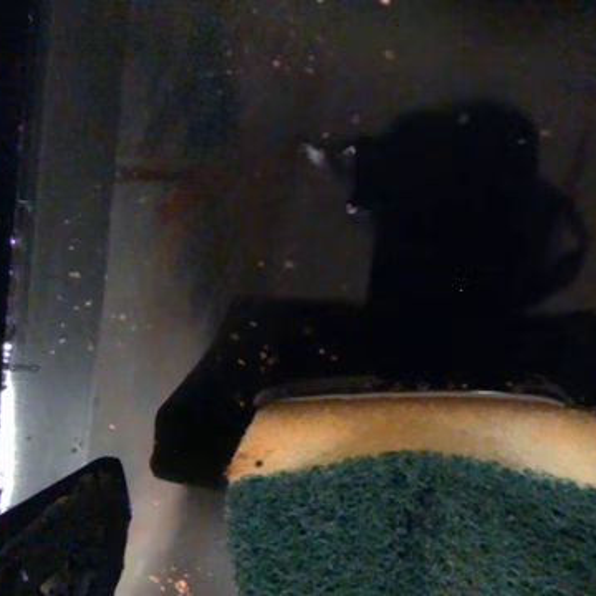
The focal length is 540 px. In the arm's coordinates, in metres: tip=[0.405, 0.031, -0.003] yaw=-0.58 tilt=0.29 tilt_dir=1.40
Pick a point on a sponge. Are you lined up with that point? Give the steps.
Sponge: at (421, 507)
Going straight down, the gripper lands at: (344, 489)
Offset right in the picture ≈ 0.013 m
Offset up in the picture ≈ 0.005 m, ignoring height (the point only appears below the landing spot because of the viewpoint)
Picture right, in the arm's axes = (cos(yaw), sin(yaw)) = (cos(-0.58), sin(-0.58)) = (0.836, -0.548)
Picture up, in the arm's axes = (-sin(yaw), cos(yaw)) = (0.548, 0.836)
Move = offset right × picture right + offset up × picture up = 0.013 × (0.836, -0.548) + 0.005 × (0.548, 0.836) = (0.014, -0.003) m
Goal = tip + move = (0.405, 0.031) + (0.014, -0.003) = (0.419, 0.028) m
Distance to move = √(0.014² + (-0.003)²) = 0.014 m
Lined up (within 0.02 m)? 0.014 < 0.02, so yes
